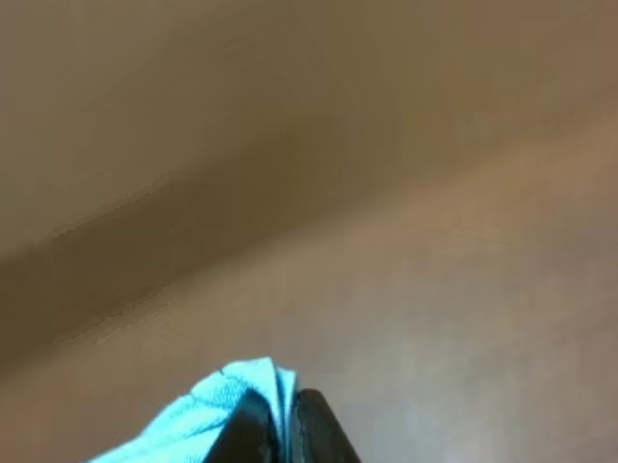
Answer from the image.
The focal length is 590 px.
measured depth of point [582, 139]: 21.0 in
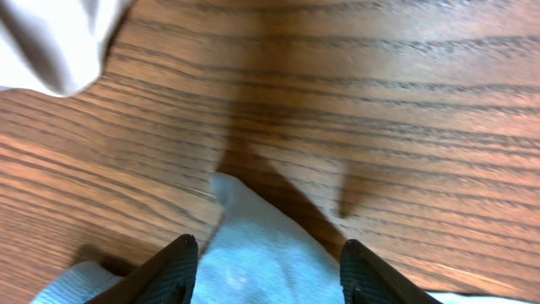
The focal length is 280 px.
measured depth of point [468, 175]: 3.7 in
